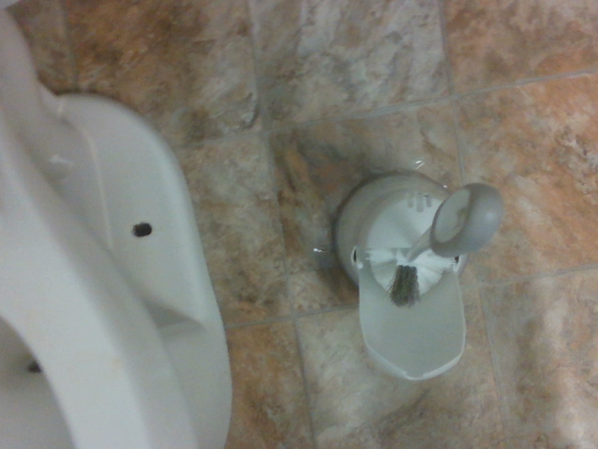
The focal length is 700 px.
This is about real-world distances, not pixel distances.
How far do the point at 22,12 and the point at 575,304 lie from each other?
0.664m

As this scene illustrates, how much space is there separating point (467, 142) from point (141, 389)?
469mm

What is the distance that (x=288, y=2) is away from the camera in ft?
2.442

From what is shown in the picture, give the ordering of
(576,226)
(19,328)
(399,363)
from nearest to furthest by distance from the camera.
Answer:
(19,328)
(399,363)
(576,226)

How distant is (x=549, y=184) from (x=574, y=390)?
214 mm

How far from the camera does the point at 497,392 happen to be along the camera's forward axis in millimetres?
737

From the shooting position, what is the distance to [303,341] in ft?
2.458

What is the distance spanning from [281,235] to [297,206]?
3.6cm

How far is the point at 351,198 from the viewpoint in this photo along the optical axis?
2.427ft

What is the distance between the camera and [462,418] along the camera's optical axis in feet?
2.428

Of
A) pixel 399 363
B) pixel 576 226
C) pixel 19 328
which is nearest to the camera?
pixel 19 328

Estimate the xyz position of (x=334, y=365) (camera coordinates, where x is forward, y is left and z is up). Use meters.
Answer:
(0.748, -0.038, -0.150)

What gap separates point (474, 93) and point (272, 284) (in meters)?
0.291

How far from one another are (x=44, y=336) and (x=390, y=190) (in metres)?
0.378

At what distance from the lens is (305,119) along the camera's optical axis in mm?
746

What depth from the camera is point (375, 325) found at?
609 millimetres

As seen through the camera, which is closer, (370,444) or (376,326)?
(376,326)

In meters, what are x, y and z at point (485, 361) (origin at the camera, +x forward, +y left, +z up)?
(0.738, -0.195, -0.144)

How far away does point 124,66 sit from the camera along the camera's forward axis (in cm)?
75.8

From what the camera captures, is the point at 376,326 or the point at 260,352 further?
the point at 260,352

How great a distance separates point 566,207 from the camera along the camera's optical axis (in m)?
0.729

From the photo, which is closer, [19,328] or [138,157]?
[19,328]

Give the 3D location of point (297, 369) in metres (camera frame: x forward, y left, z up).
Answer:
(0.750, 0.001, -0.156)
